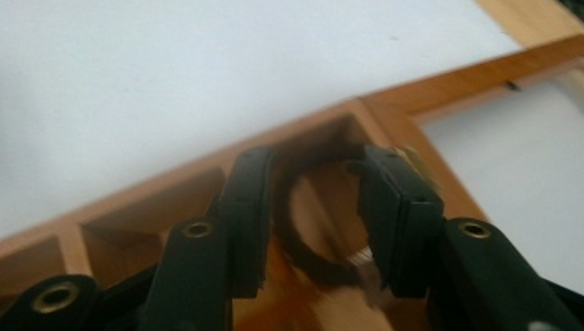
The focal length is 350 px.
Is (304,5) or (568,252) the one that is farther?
(304,5)

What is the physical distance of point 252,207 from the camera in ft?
0.25

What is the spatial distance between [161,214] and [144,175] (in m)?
0.05

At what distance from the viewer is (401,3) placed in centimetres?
26.2

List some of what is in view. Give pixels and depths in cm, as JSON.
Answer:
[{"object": "wooden tray", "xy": [459, 83], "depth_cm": 18.2}]

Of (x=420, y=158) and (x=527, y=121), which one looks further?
(x=527, y=121)

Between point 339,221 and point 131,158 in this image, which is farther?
point 131,158

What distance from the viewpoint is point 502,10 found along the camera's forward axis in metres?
0.30

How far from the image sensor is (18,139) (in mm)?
188

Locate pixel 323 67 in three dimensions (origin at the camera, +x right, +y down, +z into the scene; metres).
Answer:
(0.021, -0.065, 0.229)

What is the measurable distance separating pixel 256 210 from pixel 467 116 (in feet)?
0.64

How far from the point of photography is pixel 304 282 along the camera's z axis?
0.16m

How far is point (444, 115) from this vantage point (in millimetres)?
177

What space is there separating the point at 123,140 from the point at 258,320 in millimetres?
122

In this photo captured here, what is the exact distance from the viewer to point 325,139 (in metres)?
0.16

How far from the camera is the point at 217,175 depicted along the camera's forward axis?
0.14 meters

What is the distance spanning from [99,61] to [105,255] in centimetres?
13.6

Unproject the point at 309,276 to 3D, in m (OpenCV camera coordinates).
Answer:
(0.008, 0.052, 0.163)
